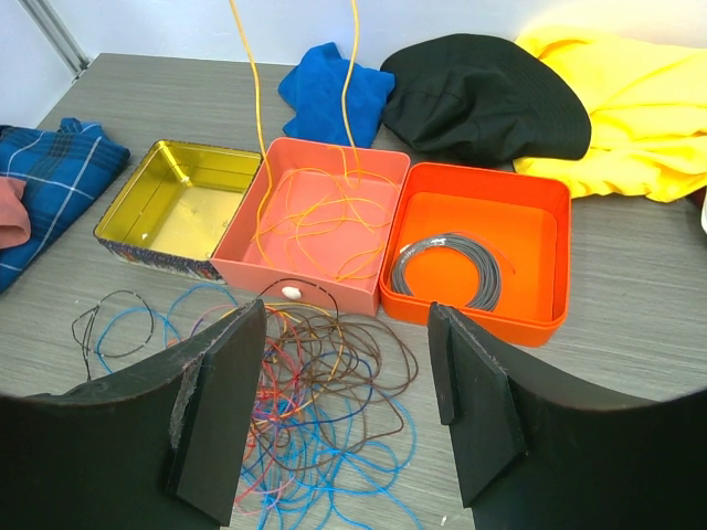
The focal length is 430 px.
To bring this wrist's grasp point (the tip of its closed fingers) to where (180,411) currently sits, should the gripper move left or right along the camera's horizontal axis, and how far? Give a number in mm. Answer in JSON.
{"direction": "left", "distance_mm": 30}

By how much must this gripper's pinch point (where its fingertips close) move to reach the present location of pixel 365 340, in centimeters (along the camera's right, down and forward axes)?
(1.3, 6.4, 32.0)

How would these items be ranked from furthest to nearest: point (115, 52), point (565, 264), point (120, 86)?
1. point (115, 52)
2. point (120, 86)
3. point (565, 264)

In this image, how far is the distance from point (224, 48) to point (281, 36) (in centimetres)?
11.6

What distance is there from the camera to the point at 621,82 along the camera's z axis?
0.520m

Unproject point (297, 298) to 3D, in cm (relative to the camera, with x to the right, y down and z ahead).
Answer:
(-6.3, 3.7, 47.6)

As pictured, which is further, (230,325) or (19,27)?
(19,27)

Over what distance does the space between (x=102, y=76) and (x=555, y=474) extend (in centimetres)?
94.3

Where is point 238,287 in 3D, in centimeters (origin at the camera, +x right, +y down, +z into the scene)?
(-14.1, 2.8, 52.0)

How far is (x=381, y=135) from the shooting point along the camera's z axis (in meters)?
0.625

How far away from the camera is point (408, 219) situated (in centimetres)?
54.3

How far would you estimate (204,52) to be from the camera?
76.0cm

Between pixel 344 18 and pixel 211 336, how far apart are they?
25.94 inches

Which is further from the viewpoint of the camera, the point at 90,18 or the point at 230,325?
the point at 90,18

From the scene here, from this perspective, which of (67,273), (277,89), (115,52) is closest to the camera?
(67,273)

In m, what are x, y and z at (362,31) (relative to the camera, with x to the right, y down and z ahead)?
(0.012, -0.353, 0.651)

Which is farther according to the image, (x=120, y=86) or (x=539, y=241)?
(x=120, y=86)

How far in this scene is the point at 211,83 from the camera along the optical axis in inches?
28.87

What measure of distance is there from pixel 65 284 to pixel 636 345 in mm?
672

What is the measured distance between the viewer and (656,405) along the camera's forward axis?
0.134 ft

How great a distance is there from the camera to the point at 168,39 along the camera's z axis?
0.757m

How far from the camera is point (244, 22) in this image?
691 millimetres

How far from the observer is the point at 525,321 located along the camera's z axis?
0.407 m

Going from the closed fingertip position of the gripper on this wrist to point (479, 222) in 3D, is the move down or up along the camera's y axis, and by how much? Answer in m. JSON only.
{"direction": "up", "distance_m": 0.070}

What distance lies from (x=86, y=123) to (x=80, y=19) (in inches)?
10.44

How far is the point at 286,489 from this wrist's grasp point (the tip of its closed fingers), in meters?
0.324

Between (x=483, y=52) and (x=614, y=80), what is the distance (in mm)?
168
